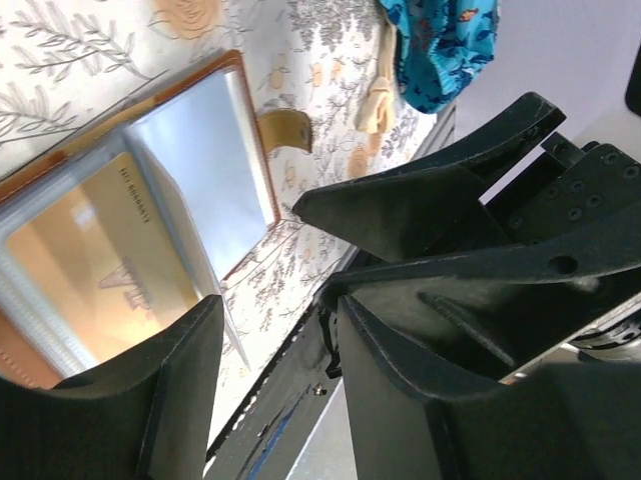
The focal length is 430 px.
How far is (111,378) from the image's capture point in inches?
2.81

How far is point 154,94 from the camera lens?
174 millimetres

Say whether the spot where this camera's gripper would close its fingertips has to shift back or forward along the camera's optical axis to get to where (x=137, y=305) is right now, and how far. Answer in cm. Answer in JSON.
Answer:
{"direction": "forward", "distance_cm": 2.3}

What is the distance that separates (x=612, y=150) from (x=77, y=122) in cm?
20.1

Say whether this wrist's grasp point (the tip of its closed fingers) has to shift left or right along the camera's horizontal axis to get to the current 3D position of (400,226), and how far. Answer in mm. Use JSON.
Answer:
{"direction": "right", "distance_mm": 51}

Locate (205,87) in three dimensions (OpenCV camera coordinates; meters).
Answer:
(-0.051, -0.068, 0.188)

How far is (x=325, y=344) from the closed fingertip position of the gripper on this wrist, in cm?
24.4

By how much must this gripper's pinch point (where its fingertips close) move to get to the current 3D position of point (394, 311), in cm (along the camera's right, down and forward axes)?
(4.0, 0.5, 0.9)

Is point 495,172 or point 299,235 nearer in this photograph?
point 495,172

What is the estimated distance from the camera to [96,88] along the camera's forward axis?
15.1 centimetres

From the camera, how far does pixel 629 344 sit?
215mm

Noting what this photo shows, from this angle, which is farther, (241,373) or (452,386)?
(241,373)

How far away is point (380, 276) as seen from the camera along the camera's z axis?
14.9 cm

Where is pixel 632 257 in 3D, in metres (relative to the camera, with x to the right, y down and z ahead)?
(0.095, 0.005, 0.138)

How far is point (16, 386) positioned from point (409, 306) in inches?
5.27

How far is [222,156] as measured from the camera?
20.3cm

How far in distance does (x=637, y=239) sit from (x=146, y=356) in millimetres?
147

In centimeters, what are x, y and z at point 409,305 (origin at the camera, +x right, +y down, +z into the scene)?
(3.1, 2.3, 15.6)

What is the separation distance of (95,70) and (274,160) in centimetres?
12.5

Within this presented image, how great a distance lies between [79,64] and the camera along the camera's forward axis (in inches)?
5.65

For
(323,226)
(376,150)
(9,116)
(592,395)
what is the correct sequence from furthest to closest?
1. (376,150)
2. (323,226)
3. (9,116)
4. (592,395)

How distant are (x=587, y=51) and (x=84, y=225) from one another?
57.8 centimetres

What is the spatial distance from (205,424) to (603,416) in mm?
95

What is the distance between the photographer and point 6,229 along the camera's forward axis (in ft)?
0.396

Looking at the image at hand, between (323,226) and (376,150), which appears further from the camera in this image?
(376,150)

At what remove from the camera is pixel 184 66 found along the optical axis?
0.185 m

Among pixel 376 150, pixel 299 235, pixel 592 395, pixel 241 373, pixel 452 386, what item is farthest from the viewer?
pixel 376 150
